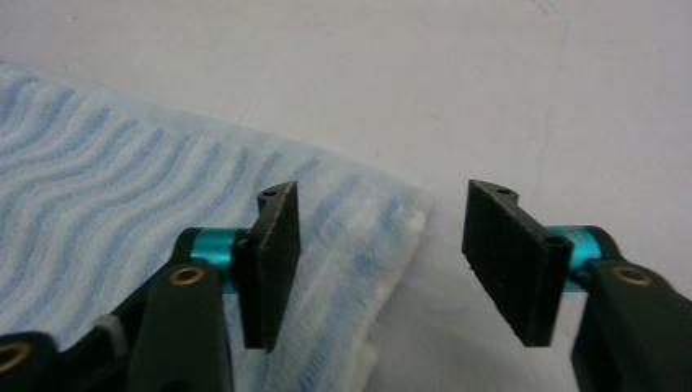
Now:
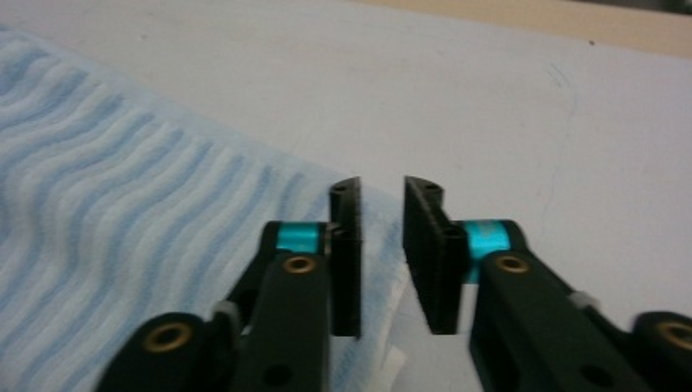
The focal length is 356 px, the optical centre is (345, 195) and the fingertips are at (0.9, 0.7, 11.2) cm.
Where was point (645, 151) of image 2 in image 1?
[654, 74]
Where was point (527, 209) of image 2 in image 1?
[520, 156]
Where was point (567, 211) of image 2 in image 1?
[566, 153]
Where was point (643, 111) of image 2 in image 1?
[647, 30]
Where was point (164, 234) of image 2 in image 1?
[114, 235]
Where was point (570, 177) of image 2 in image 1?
[567, 113]
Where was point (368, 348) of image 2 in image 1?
[334, 347]
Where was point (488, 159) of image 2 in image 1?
[469, 104]
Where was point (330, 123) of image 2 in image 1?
[285, 86]
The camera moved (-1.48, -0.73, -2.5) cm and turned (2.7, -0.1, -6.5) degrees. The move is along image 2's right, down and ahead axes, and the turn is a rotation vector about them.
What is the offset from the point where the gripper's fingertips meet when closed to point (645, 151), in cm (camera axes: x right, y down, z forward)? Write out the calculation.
Match in image 1: (654, 74)
Lens distortion: small
Corrected for the turn = (654, 74) rotated by (-2.7, 0.1, 6.5) degrees = (662, 127)
Disparity in y = 127 - 151 = -24 px
Pixels from centre = 127 - 195 = -68 px
Depth = (focal length · move down - pixels from centre · move ahead) / disparity = (356 · (-0.73) - (-68) · (-2.5)) / (-24) = (-259.88 - 170) / (-24) = -429.88 / (-24) = 17.9 cm
Right of the camera = (x - centre x) · depth / focal length = (645 - 345) · 17.9 / 356 = 15.1 cm
Down from the camera = (y - centre y) · depth / focal length = (151 - 195) · 17.9 / 356 = -2.2 cm
Offset = (right, down, depth) - fingertips = (15.1, -2.2, 17.9) - (0.9, 0.7, 11.2) = (14.2, -2.9, 6.7) cm
Is that point where the fingertips would close? no
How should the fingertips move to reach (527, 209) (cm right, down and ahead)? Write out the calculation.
Match in image 1: (520, 156)
Lens distortion: small
Corrected for the turn = (520, 156) rotated by (-2.7, 0.1, 6.5) degrees = (523, 193)
Disparity in y = 193 - 209 = -16 px
Pixels from centre = 193 - 195 = -2 px
Depth = (focal length · move down - pixels from centre · move ahead) / disparity = (356 · (-0.73) - (-2) · (-2.5)) / (-16) = (-259.88 - 5) / (-16) = -264.88 / (-16) = 16.6 cm
Right of the camera = (x - centre x) · depth / focal length = (527 - 345) · 16.6 / 356 = 8.5 cm
Down from the camera = (y - centre y) · depth / focal length = (209 - 195) · 16.6 / 356 = 0.7 cm
Offset = (right, down, depth) - fingertips = (8.5, 0.7, 16.6) - (0.9, 0.7, 11.2) = (7.6, 0.0, 5.4) cm
Is that point where the fingertips would close? no
